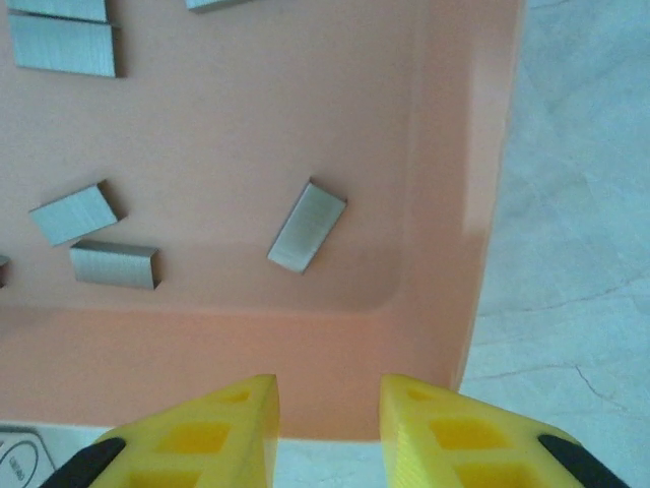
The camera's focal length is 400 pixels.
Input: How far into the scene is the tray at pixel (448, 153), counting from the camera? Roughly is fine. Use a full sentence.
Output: In this image, the depth of the tray at pixel (448, 153) is roughly 11 centimetres.
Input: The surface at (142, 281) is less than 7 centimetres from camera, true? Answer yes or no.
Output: no
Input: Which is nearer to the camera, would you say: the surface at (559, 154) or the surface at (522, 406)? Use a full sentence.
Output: Depth-wise, of the surface at (559, 154) and the surface at (522, 406), the nearer is the surface at (559, 154).
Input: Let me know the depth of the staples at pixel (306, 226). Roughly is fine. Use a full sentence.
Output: The camera depth at the staples at pixel (306, 226) is 12 centimetres.
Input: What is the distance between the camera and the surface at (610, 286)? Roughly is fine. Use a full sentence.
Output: Seen from the camera, the surface at (610, 286) lies at a depth of 12 centimetres.
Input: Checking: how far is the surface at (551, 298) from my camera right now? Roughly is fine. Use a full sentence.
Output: From the lens, the surface at (551, 298) is about 12 centimetres away.
